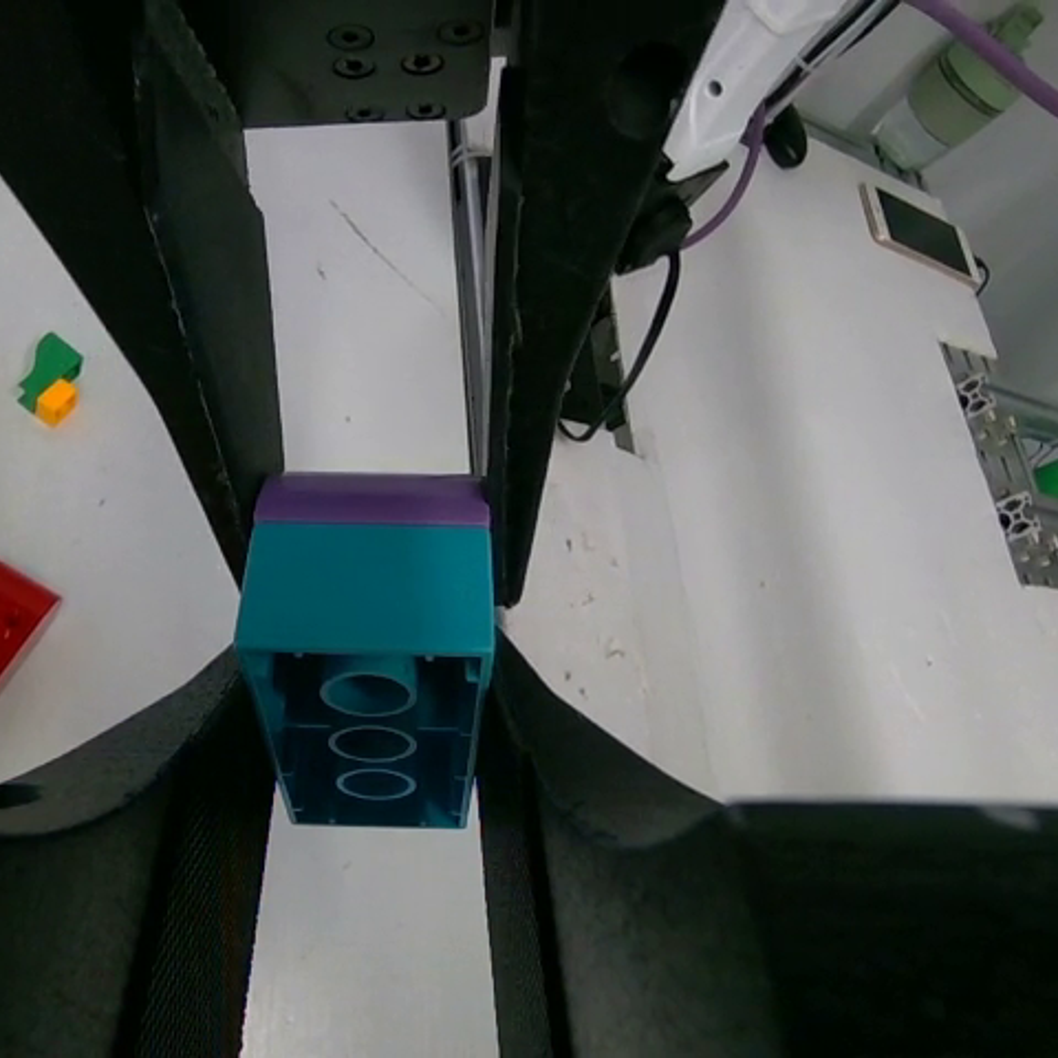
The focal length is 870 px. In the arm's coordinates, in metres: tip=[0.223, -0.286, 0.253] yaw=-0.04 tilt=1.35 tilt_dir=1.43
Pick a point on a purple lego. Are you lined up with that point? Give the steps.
Purple lego: at (294, 497)
Spot straight below the gripper: (377, 637)
Gap right in the picture ~ -0.025 m
Gap up in the picture ~ 0.005 m
Picture right, in the arm's axes = (cos(yaw), sin(yaw)) = (cos(-0.04), sin(-0.04)) = (0.999, -0.040)
Picture up, in the arm's axes = (-sin(yaw), cos(yaw)) = (0.040, 0.999)
Move = gap right * picture right + gap up * picture up = -0.025 * (0.999, -0.040) + 0.005 * (0.040, 0.999) = (-0.025, 0.006) m
New position = tip + move = (0.223, -0.286) + (-0.025, 0.006) = (0.198, -0.280) m
Length of the move = sqrt((-0.025)**2 + 0.006**2) = 0.026 m
Lined up (within 0.02 m)? 0.026 >= 0.02, so no
